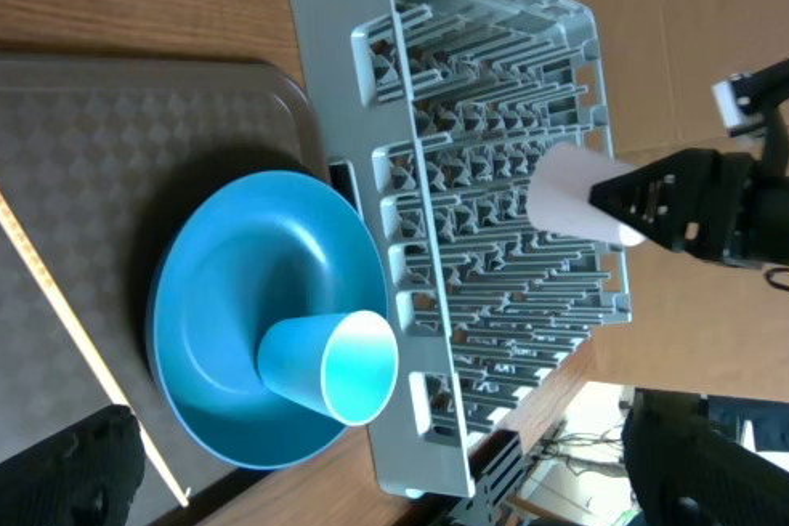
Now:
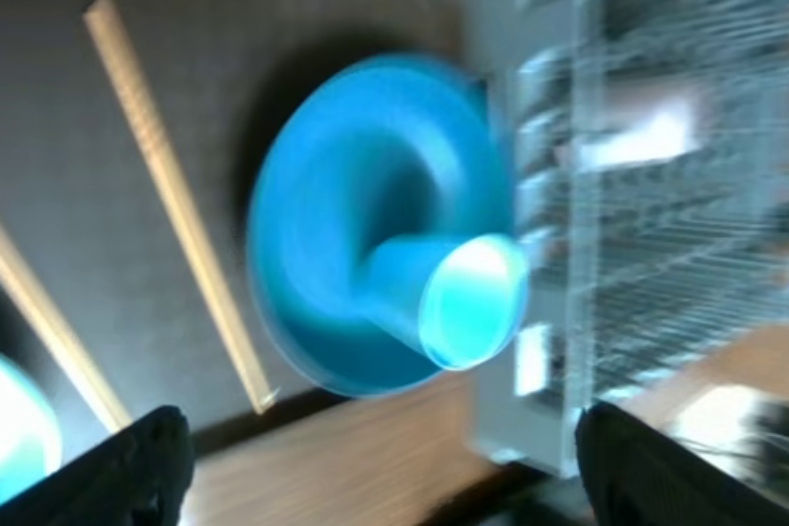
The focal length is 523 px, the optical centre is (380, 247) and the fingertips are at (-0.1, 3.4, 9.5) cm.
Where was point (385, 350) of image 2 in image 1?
[294, 421]
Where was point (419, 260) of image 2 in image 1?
[313, 333]
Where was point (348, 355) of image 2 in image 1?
[262, 433]
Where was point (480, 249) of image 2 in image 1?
[365, 314]
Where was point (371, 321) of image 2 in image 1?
[278, 394]
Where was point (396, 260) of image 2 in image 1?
[291, 337]
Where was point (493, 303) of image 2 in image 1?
[382, 360]
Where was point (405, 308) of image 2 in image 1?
[307, 377]
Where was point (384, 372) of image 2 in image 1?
[296, 442]
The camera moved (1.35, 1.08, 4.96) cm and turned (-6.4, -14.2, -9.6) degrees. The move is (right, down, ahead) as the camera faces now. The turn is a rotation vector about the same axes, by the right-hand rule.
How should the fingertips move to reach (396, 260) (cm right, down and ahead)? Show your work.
Same point in image 1: (291, 337)
Lens distortion: small
With the camera's turn undone = (291, 337) rotated by (6.4, 14.2, 9.6) degrees = (413, 272)
Disparity in x = 413 - 396 = 17 px
Pixels from centre = 413 - 380 = 33 px
Depth = (focal length × move right - pixels from centre × move ahead) / disparity = (523 × 1.35 - 33 × 4.96) / 17 = (706.05 - 163.68) / 17 = 542.37 / 17 = 31.9 cm
Right of the camera = (x - centre x) × depth / focal length = (396 - 380) × 31.9 / 523 = 1.0 cm
Down from the camera = (y - centre y) × depth / focal length = (260 - 247) × 31.9 / 523 = 0.8 cm
Offset = (right, down, depth) - fingertips = (1.0, 0.8, 31.9) - (-0.1, 3.4, 9.5) = (1.1, -2.6, 22.4) cm
Between the fingers? no
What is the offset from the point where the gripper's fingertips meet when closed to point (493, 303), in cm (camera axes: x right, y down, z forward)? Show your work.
Same point in image 1: (382, 360)
Lens distortion: small
With the camera's turn undone = (382, 360) rotated by (6.4, 14.2, 9.6) degrees = (498, 312)
Disparity in y = 312 - 303 = 9 px, too small to triangulate
Depth ≈ 32.8 cm
Right of the camera = (x - centre x) × depth / focal length = (493 - 380) × 32.8 / 523 = 7.1 cm
Down from the camera = (y - centre y) × depth / focal length = (303 - 247) × 32.8 / 523 = 3.5 cm
Offset = (right, down, depth) - fingertips = (7.1, 3.5, 32.8) - (-0.1, 3.4, 9.5) = (7.2, 0.1, 23.3) cm
Between the fingers? no
